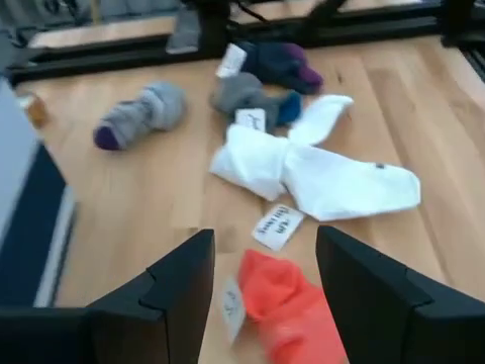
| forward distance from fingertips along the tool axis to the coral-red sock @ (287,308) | 104mm |
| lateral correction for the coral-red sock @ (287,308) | right |
